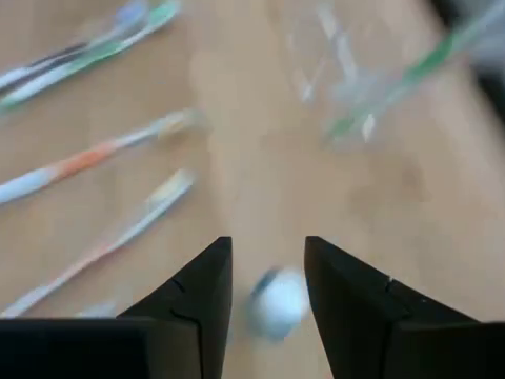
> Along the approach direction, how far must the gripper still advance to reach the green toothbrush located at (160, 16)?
Depth-wise, along the approach, the green toothbrush located at (160, 16) lies in front of the fingers by 0.269 meters.
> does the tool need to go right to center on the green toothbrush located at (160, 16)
No.
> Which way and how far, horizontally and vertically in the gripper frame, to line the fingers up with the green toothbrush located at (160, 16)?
To line the gripper up with the green toothbrush located at (160, 16) in its own frame, it should move 0.083 meters left and 0.099 meters up.
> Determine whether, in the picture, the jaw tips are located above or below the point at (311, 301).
The jaw tips appear above the point at (311, 301) in the picture.
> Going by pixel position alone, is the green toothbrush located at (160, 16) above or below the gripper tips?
In the photo, the green toothbrush located at (160, 16) is above the gripper tips.
